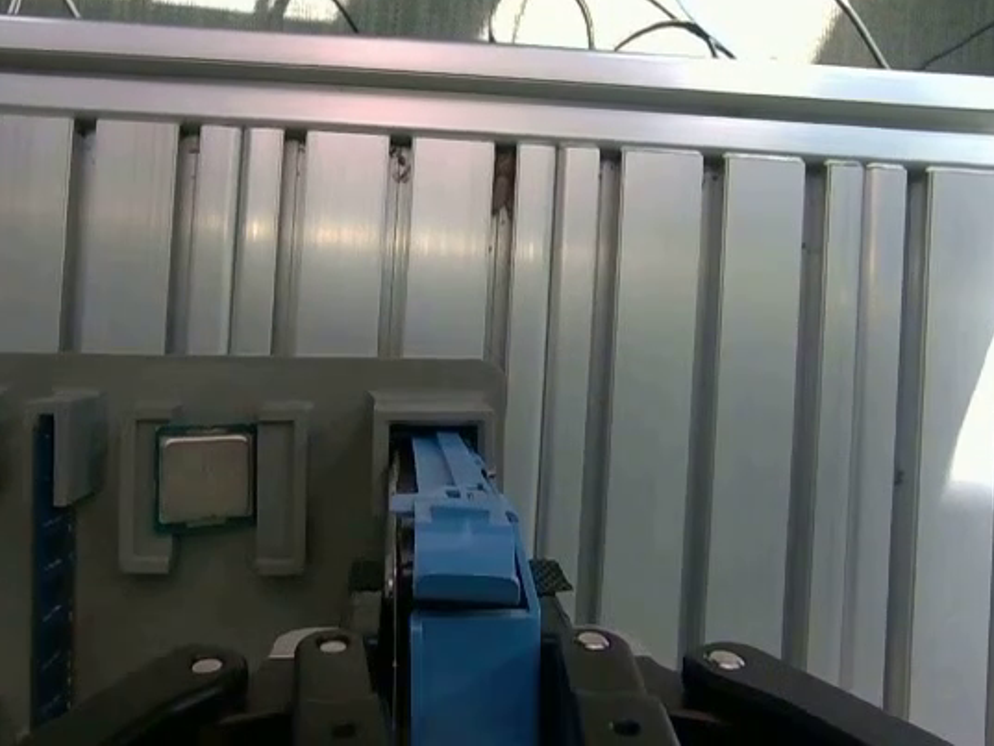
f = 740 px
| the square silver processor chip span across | 1.2 inches |
